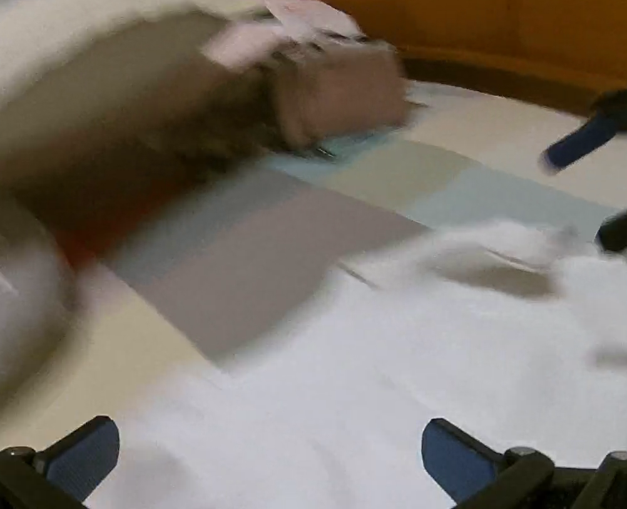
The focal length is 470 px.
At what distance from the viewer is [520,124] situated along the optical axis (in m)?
0.64

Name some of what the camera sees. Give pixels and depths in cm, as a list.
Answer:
- white garment (401,390): 26.7 cm
- pink-beige handbag (338,90): 62.7 cm
- large cream pillow (57,72): 36.1 cm

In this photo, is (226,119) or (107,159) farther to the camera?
(226,119)

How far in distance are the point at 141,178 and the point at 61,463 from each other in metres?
0.55

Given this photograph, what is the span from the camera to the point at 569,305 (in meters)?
0.30

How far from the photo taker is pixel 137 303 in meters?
0.38

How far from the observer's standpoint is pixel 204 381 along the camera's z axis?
295mm

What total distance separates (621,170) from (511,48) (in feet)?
1.22

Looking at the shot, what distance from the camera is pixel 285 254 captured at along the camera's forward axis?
0.42m

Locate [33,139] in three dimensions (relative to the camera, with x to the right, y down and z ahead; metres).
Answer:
(-0.298, -0.135, 0.430)

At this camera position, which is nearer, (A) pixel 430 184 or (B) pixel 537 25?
(A) pixel 430 184

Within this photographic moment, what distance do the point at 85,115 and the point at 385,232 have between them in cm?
35.8

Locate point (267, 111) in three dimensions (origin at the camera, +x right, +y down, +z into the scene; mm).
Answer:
(-61, -202, 631)

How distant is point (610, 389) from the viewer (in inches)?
9.57

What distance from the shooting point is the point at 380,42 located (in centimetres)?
64.3

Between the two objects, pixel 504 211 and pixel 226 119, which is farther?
pixel 226 119

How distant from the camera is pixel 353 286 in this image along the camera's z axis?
35.9cm

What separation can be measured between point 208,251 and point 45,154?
0.842 ft
